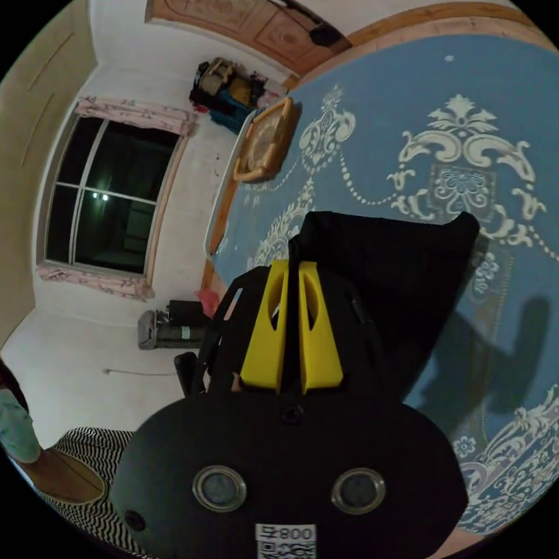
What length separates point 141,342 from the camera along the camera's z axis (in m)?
2.45

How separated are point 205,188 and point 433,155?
3.07 m

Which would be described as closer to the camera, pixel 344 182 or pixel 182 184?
pixel 344 182

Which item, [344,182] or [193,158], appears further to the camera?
[193,158]

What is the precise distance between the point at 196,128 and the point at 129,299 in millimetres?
2864

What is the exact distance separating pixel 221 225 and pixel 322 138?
737mm

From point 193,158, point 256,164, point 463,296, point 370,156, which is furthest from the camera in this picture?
point 193,158

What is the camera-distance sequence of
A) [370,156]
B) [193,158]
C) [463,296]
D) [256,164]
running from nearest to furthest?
[463,296] → [370,156] → [256,164] → [193,158]

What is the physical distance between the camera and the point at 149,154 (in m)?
2.22

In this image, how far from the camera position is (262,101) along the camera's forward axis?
1858mm

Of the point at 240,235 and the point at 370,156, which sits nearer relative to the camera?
the point at 370,156

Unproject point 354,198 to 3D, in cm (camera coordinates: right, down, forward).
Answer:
(15.8, -17.0, 36.3)

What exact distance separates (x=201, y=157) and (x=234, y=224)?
2.42m

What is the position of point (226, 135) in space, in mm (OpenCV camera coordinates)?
(-893, -2262, 2482)

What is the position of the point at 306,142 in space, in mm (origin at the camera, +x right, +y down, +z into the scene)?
(81, -440, 519)

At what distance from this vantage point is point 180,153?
2278 mm

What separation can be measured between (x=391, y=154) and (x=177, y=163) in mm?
3058

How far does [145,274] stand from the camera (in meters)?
2.82

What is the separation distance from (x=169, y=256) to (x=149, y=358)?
1.57 meters

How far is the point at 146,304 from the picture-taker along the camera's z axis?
9.122 ft

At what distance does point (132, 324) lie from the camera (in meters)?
2.75

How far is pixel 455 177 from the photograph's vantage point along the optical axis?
0.19 meters

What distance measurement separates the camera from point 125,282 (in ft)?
8.09
